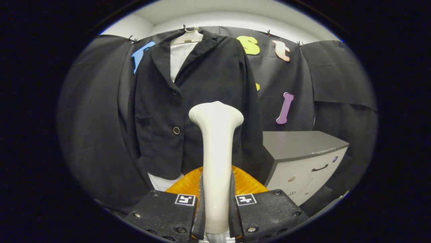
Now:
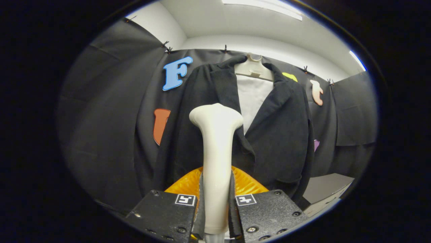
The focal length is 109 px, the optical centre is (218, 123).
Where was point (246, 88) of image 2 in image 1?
[177, 52]
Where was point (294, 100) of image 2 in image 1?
[219, 49]
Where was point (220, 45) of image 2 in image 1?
[180, 25]
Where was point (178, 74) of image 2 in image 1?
hidden
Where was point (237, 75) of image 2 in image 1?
[172, 45]
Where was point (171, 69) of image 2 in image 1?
[138, 55]
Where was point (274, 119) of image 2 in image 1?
[197, 66]
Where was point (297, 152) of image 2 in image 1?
[226, 88]
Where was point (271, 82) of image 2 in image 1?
[198, 43]
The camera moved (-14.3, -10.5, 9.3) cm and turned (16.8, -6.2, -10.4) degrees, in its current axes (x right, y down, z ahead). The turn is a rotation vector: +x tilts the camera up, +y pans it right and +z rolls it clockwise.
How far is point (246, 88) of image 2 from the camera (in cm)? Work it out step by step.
In image 1: (177, 52)
Lens distortion: too large to triangulate
Estimated depth ~ 27.2 cm
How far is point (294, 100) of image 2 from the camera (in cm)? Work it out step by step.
In image 1: (219, 49)
Lens distortion: too large to triangulate
Estimated depth ~ 26.1 cm
